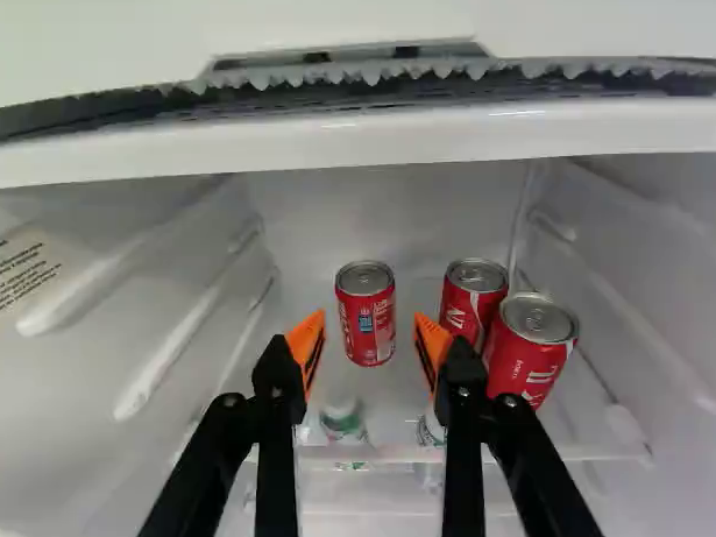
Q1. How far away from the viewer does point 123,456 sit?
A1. Approx. 0.192 m.

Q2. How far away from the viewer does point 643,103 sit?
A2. Approx. 0.082 m.

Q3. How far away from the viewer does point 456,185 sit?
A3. Approx. 0.367 m.

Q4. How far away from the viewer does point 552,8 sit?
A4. Approx. 0.071 m.

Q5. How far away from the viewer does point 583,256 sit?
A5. Approx. 0.279 m.

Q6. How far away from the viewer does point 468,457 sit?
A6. Approx. 0.094 m.

